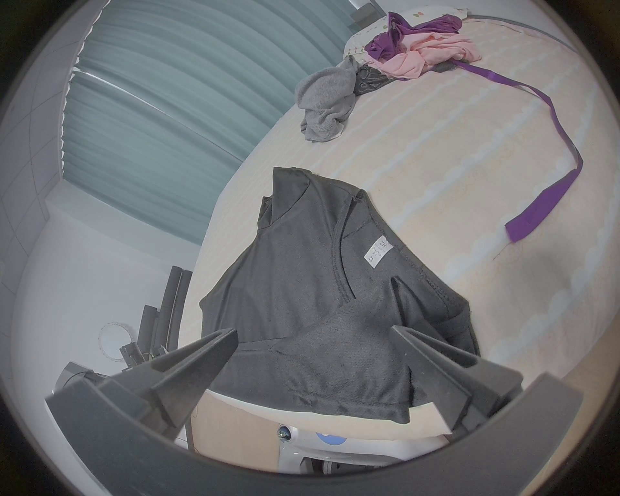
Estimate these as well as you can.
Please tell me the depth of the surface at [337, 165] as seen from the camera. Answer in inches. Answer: 11.0 in
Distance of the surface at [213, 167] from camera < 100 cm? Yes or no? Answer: no
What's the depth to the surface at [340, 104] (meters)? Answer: 0.317 m
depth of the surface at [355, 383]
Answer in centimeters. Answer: 12.6 cm
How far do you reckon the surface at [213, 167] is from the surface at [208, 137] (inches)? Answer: 13.1 in
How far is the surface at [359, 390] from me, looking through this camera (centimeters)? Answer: 12.0 cm
